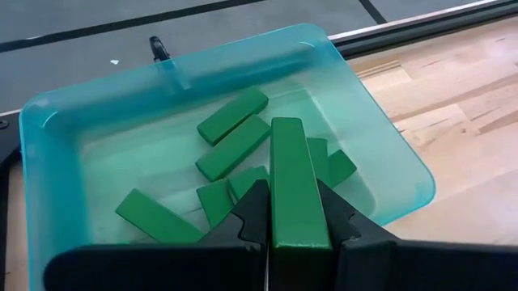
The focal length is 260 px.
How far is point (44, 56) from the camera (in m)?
1.26
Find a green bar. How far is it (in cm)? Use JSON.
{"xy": [342, 168], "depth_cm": 23.3}
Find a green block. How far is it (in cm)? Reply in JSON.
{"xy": [244, 140], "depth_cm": 24.0}
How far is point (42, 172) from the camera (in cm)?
19.1
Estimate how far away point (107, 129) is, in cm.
24.7
